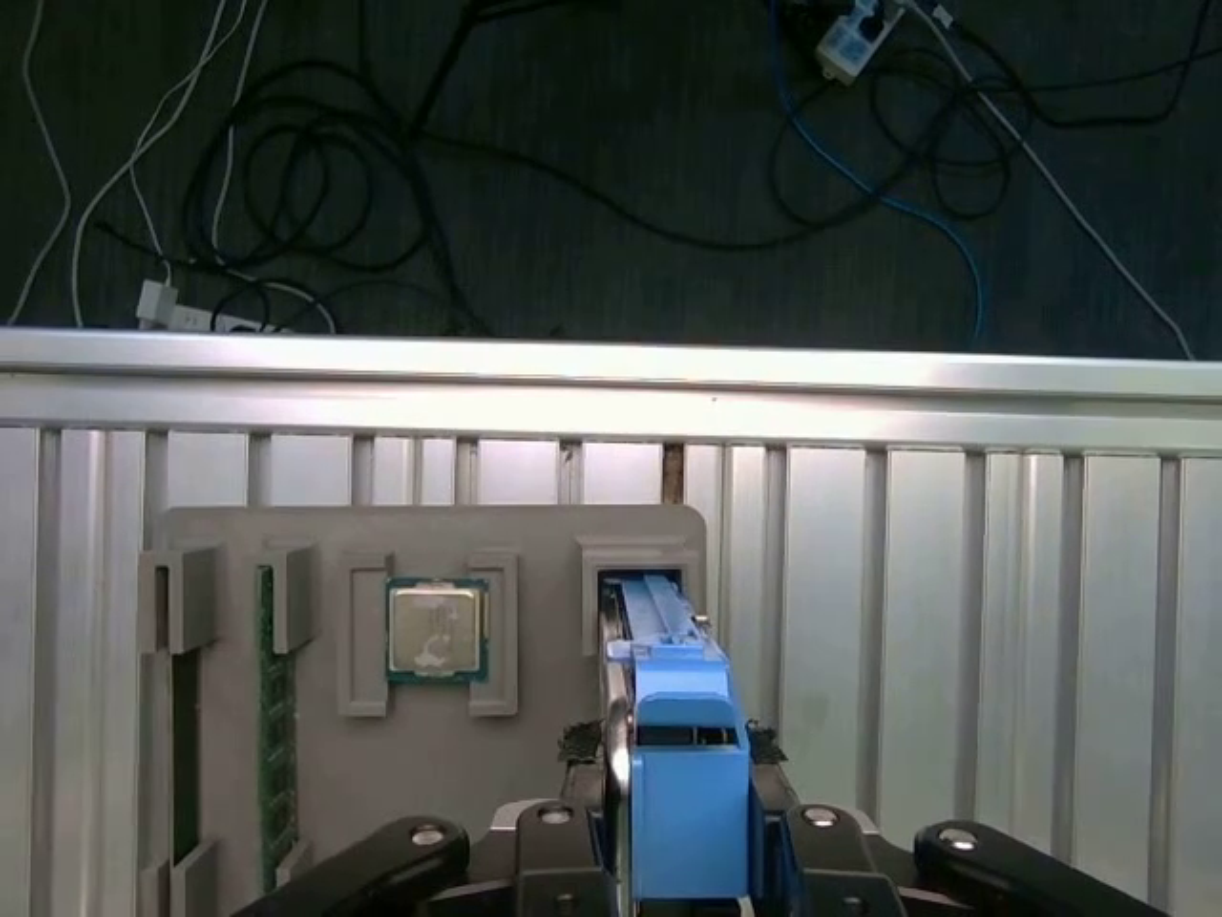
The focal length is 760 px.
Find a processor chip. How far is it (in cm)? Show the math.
Location: (434, 633)
Endpoints: (437, 581), (437, 681)
Span in pixels = 681 - 581 = 100 px
True span ≈ 3.6 cm
Distance from the camera = focal length · true span / span in pixels = 760 · 3.6 / 100 = 27.4 cm
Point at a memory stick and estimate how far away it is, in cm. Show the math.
Location: (275, 725)
Endpoints: (272, 568), (280, 871)
Span in pixels = √((280 - 272)² + (871 - 568)²) = 303 px
True span ≈ 10.8 cm
Distance from the camera = focal length · true span / span in pixels = 760 · 10.8 / 303 = 27.1 cm
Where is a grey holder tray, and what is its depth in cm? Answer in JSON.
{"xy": [230, 535], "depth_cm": 28.0}
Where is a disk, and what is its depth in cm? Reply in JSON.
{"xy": [682, 803], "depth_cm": 12.8}
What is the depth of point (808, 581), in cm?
29.4
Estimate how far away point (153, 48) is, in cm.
112.0
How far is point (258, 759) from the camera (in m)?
0.256
